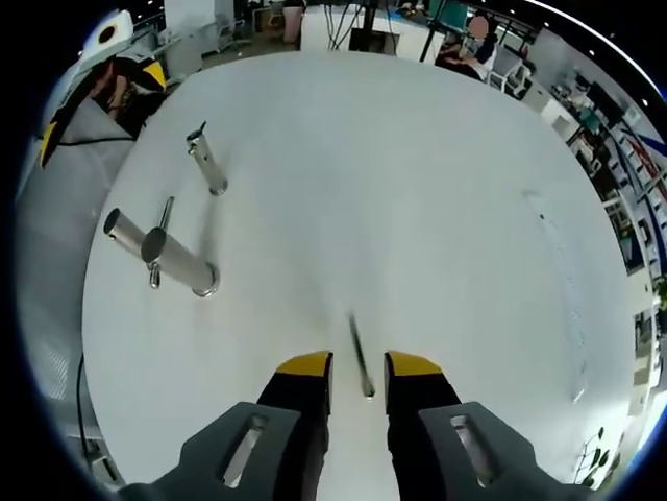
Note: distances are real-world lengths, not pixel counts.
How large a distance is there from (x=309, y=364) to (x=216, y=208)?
15.0 centimetres

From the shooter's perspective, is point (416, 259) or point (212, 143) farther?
point (212, 143)

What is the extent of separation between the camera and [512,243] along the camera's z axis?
0.185m

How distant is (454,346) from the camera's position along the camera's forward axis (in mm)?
141

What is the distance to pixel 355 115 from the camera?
231 mm

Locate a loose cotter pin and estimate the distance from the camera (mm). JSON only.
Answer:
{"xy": [361, 354], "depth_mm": 135}

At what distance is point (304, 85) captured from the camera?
25.7cm

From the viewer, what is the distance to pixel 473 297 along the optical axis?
0.517 feet

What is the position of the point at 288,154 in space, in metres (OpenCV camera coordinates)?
(-0.057, -0.097, 0.193)

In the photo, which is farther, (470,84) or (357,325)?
(470,84)

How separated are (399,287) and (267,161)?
16.4 centimetres

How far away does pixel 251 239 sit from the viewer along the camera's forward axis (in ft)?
0.514

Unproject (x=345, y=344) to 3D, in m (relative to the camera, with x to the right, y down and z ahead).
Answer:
(-0.001, 0.059, 0.136)

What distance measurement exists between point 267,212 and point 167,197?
121mm

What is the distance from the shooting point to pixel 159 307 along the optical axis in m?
0.126

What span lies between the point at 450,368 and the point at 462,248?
101mm

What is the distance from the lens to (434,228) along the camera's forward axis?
0.178 meters

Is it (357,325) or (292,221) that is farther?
(292,221)
